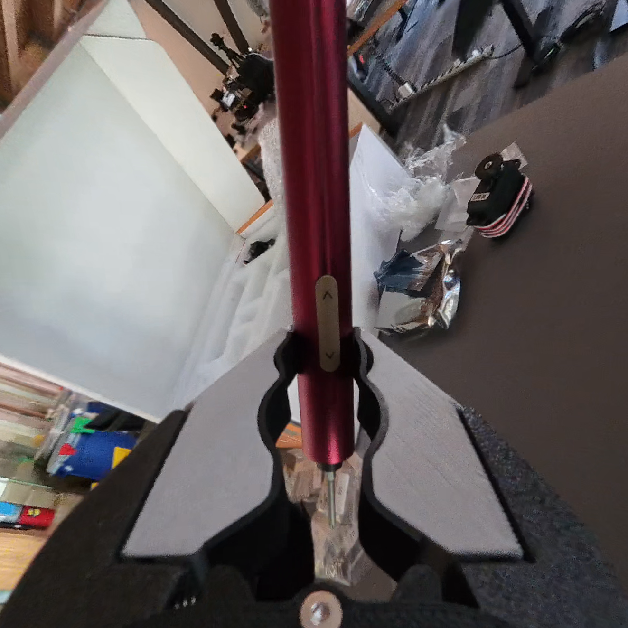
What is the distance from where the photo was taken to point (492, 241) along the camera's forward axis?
0.32 m

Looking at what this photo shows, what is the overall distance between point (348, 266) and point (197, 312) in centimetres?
47.6

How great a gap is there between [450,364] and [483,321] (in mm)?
40

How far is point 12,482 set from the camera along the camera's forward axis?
3.12 meters

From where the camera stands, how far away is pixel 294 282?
123mm

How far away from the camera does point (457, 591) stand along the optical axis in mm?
55

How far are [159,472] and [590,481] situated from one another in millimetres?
210

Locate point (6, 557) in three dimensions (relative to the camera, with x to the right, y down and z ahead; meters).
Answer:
(-1.623, 1.298, 1.915)

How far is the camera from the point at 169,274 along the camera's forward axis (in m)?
0.52

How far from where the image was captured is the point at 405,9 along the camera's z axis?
430.9 cm

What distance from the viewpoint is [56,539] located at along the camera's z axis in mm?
61

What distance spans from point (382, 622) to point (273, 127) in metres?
0.49

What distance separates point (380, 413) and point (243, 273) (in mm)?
500

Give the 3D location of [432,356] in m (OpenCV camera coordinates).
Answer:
(0.097, 0.037, 0.306)

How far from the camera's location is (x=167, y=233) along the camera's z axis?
525mm

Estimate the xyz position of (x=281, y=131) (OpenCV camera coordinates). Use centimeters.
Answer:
(-0.9, -4.9, 11.5)

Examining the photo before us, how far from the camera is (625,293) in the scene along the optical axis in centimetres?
21.9
